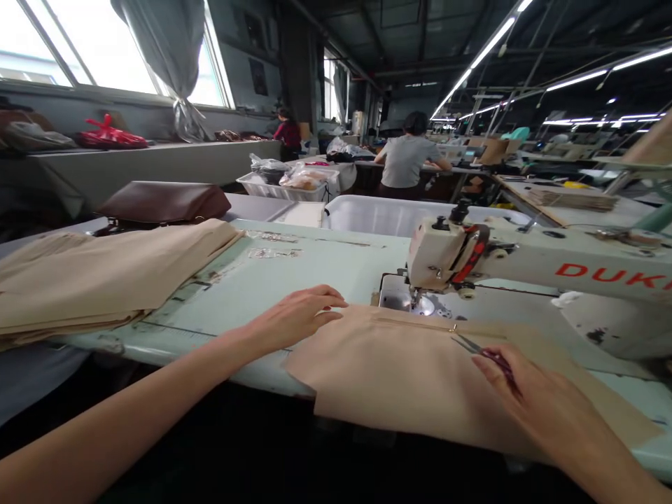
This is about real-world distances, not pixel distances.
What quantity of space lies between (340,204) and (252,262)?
0.832 m

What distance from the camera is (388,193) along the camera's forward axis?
1793 millimetres

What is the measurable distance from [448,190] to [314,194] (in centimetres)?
157.8

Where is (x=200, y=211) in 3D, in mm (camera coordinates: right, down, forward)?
(-438, -177, 721)

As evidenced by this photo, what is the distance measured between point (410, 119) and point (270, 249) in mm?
1669

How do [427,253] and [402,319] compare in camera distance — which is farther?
[402,319]

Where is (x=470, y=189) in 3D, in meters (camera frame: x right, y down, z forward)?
(2.089, -1.299, 3.259)

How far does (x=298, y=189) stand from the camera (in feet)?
4.649

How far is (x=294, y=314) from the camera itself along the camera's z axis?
24.3cm

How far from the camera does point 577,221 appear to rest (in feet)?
2.935

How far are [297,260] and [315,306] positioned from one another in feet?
0.908

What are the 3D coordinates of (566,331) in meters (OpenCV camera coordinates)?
(0.387, 0.178, 0.348)

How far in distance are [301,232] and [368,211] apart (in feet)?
2.493

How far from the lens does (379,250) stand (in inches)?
22.45

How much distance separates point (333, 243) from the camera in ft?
1.956

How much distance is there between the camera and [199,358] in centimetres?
21.1

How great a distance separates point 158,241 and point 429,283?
57.6 cm

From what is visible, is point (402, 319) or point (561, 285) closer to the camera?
point (561, 285)

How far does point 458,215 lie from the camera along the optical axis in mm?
263

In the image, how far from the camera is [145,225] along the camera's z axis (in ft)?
2.353
